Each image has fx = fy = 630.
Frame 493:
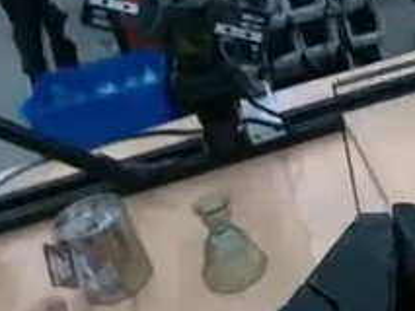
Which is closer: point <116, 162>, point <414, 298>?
point <414, 298>
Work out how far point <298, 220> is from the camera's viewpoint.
28.4in
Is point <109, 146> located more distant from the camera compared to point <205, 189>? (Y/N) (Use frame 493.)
Y
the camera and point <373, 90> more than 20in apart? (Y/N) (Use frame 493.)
Y
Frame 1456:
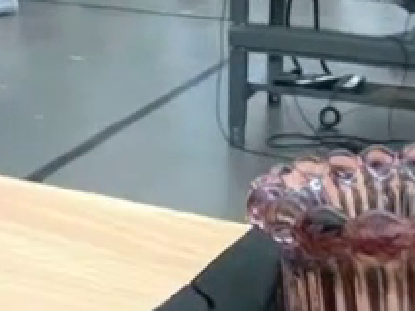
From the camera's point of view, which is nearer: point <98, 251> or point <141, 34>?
point <98, 251>
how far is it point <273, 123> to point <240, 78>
17.2in
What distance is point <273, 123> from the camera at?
120.5in
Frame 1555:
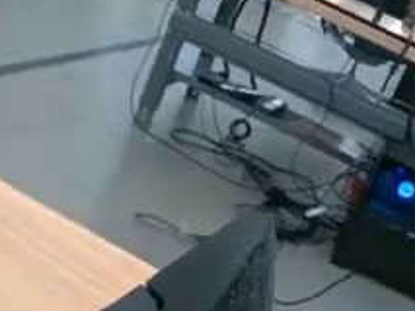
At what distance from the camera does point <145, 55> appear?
142.3in
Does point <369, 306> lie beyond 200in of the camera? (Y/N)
N
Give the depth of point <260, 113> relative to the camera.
107.8in
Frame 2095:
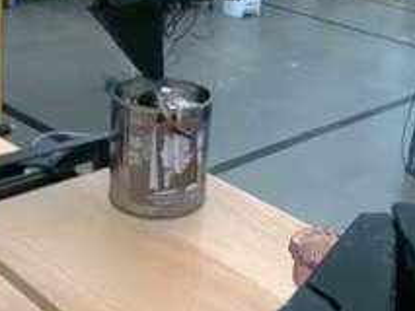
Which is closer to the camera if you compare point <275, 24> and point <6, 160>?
point <6, 160>
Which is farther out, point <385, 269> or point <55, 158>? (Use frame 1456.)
point <55, 158>
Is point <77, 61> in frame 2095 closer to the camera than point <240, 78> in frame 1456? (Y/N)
N
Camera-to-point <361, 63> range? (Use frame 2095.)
176.1in
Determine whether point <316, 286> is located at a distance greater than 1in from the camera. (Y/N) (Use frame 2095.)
Y
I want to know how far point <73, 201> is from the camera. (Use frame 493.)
35.5in
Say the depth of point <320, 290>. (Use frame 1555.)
85.0in
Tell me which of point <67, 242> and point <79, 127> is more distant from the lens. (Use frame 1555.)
point <79, 127>
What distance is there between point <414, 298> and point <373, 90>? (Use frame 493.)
33.3in
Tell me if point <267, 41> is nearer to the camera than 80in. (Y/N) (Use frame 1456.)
N
